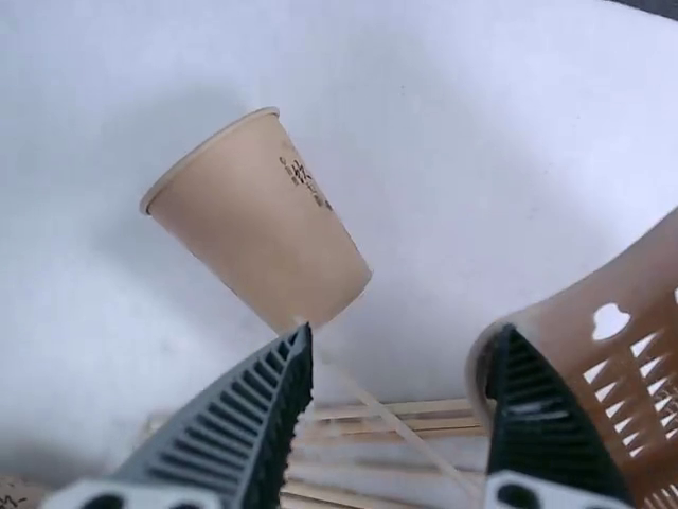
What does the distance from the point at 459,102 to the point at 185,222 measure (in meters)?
0.17

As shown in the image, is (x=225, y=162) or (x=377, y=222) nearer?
(x=225, y=162)

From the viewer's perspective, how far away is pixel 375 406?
25.2 centimetres

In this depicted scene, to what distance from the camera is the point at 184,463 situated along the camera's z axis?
3.26 inches

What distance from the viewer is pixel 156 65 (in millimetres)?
255

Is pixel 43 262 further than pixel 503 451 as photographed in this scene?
Yes

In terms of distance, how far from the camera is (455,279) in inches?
10.27

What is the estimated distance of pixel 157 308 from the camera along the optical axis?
247mm

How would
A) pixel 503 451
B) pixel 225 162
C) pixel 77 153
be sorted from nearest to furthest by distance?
pixel 503 451 → pixel 225 162 → pixel 77 153

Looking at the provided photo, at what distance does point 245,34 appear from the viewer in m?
0.26

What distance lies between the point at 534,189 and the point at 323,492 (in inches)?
7.82

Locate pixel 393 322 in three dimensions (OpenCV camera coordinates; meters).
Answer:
(0.029, 0.035, 0.257)

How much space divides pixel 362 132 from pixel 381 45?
5.0cm

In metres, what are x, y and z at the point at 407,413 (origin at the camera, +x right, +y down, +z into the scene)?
(0.036, 0.082, 0.252)

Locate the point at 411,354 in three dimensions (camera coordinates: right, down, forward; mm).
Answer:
(38, 52, 256)

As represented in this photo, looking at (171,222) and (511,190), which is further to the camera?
(511,190)

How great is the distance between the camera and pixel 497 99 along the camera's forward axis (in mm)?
271

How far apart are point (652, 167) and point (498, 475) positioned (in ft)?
0.87

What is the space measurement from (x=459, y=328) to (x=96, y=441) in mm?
193

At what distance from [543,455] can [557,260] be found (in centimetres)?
20.5

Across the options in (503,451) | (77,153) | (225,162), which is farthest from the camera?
(77,153)

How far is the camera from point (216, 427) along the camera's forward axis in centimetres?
9.2

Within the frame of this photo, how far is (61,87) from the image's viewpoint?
0.25 m
